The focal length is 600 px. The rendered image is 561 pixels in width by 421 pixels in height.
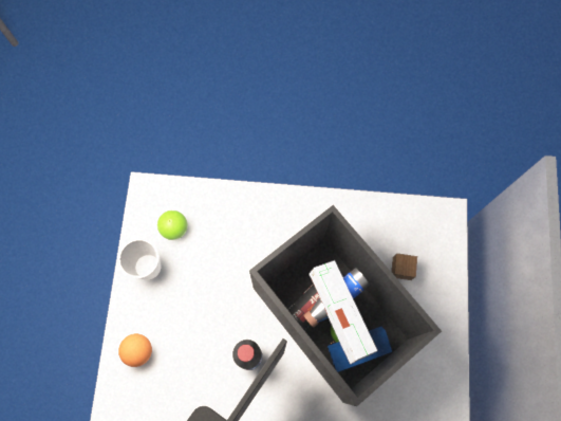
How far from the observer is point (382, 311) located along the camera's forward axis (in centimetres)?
127.7

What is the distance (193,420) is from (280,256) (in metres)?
0.385

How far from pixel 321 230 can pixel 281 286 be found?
0.172m

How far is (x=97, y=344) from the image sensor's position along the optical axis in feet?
6.966

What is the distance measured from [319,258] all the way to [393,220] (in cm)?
19.0

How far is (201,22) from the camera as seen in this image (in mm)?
2489

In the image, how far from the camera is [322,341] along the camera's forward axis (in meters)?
1.260

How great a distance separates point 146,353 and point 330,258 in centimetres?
43.1

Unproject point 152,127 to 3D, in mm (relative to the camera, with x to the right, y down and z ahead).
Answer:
(-502, -326, 2355)

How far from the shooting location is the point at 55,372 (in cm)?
209.6

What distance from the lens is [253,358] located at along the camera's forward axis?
3.706ft

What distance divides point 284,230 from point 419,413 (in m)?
0.475

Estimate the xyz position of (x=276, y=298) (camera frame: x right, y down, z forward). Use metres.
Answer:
(-0.007, 0.157, 1.067)

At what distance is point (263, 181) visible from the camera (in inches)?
90.40

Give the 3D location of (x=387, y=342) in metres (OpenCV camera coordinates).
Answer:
(0.211, 0.260, 1.179)

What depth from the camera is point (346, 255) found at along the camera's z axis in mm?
1245

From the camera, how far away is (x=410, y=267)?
4.139ft

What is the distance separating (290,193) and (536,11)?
1.784m
